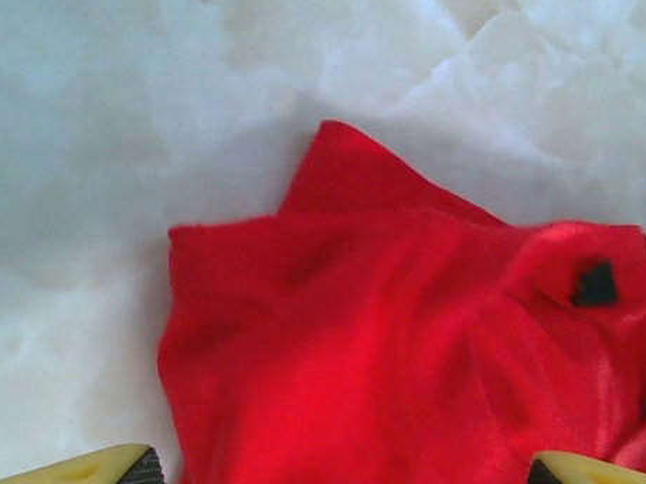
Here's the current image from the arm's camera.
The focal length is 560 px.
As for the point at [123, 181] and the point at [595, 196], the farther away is the point at [595, 196].
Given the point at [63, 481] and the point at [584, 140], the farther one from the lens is the point at [584, 140].
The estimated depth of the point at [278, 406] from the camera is 0.122 m.
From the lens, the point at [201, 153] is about 0.149 m away.
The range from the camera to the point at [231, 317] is 0.129 m.
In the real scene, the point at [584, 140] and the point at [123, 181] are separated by 0.185 m, point to point.
